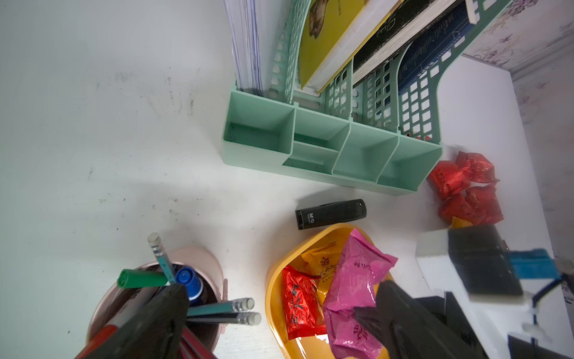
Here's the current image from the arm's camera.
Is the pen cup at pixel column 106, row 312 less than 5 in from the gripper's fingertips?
no
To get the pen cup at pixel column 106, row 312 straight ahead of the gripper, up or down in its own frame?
down
